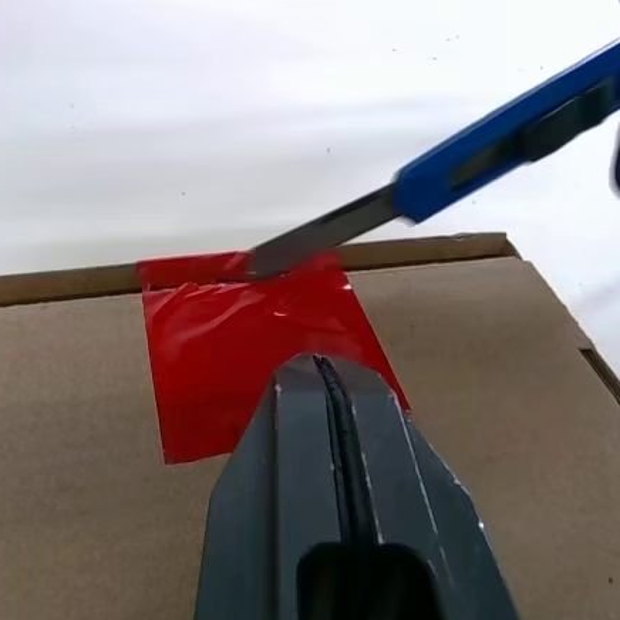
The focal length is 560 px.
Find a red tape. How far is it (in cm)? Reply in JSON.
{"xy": [223, 330], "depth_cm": 11.0}
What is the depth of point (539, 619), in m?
0.084
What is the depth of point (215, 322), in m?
0.111
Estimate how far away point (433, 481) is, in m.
0.065
